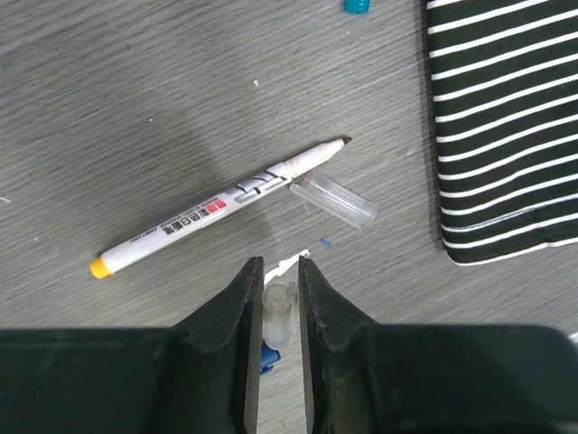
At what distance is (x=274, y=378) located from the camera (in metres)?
0.214

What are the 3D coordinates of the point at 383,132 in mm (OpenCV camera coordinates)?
(48, -43, 172)

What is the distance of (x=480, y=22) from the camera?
0.152 m

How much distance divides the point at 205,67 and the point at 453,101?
0.111 m

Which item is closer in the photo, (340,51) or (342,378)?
(342,378)

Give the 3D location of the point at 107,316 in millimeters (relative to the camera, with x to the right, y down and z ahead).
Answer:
(-89, 48, 177)

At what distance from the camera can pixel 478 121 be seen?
0.545ft

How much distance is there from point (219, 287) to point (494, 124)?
158 millimetres

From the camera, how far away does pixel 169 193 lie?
6.37 inches

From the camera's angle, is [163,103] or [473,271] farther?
[473,271]

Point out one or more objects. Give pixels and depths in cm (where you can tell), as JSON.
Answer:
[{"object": "clear cap", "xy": [278, 312]}, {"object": "yellow-ended pen", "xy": [218, 203], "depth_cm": 15.9}]

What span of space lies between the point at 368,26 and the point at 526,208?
0.121 meters

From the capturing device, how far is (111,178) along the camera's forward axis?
0.155m

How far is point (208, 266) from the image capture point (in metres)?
0.179

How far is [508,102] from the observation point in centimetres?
16.8

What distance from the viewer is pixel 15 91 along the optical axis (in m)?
0.136

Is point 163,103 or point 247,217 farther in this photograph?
point 247,217

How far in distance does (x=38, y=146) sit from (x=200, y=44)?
78 mm
